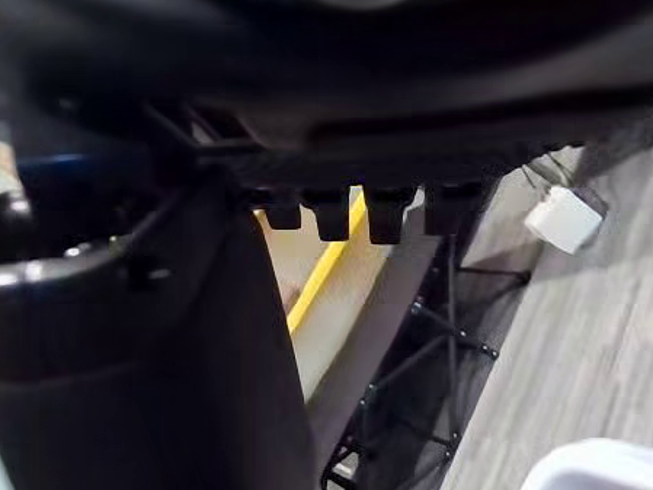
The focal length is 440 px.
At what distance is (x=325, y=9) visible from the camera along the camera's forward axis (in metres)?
0.047

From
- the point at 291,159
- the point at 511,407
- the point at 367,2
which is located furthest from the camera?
the point at 511,407

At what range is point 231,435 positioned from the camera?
0.189 ft

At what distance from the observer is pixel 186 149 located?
61mm

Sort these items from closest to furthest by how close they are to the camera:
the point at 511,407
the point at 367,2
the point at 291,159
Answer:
the point at 367,2 → the point at 291,159 → the point at 511,407

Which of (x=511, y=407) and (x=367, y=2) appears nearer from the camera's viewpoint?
(x=367, y=2)

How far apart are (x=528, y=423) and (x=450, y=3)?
1.272 meters

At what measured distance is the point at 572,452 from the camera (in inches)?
10.87

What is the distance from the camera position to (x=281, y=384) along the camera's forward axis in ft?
0.232

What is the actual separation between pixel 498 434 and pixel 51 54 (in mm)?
1357

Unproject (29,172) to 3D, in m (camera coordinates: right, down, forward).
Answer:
(-0.036, -0.009, 0.054)

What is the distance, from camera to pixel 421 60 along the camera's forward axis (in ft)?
0.167

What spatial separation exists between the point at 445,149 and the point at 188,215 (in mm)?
39

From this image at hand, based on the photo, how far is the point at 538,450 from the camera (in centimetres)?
102.4

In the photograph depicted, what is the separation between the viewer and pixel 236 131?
0.062 metres

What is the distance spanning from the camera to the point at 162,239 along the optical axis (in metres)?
0.052

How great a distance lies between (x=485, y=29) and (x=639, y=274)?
4.222 feet

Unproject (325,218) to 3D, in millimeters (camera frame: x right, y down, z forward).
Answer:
(0, -7, 121)

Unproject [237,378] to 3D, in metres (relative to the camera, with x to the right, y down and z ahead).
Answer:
(-0.012, 0.019, 0.060)

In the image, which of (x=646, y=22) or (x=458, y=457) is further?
(x=458, y=457)

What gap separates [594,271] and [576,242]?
17.1cm

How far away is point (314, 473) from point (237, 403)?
3.1 cm

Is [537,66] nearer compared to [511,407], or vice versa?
[537,66]
